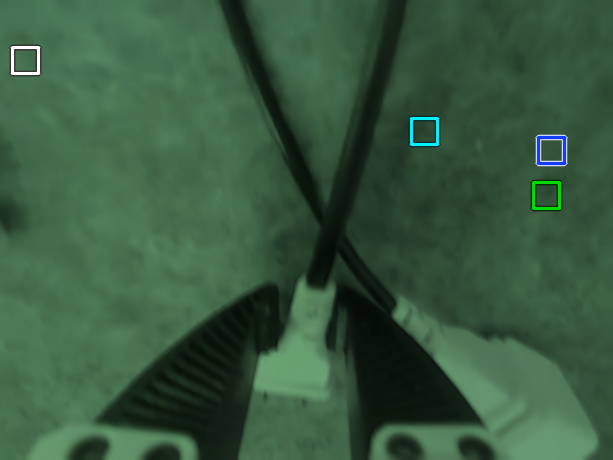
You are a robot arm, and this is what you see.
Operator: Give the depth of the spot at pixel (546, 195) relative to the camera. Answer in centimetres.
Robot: 11.4
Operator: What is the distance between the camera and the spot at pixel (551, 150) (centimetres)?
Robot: 10.9
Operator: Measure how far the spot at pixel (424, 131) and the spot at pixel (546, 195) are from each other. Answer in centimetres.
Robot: 3.8
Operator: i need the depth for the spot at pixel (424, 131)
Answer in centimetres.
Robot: 10.8
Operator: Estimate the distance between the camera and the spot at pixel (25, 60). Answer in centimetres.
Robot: 10.7
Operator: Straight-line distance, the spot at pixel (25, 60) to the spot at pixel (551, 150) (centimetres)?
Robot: 13.2
